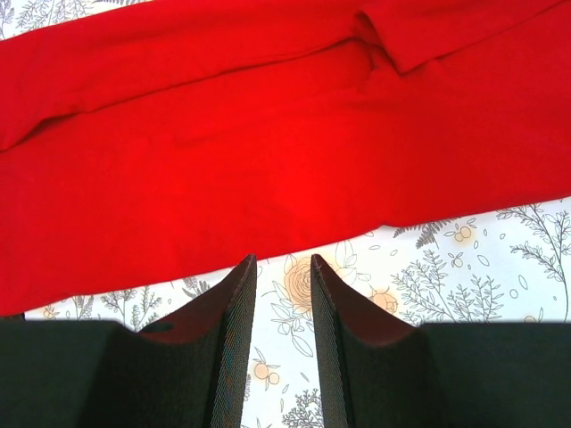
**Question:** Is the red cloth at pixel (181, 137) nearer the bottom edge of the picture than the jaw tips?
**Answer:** no

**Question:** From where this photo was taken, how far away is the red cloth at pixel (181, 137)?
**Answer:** ~0.295 m

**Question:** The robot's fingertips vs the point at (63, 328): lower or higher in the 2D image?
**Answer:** higher

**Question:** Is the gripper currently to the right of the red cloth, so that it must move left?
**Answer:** yes

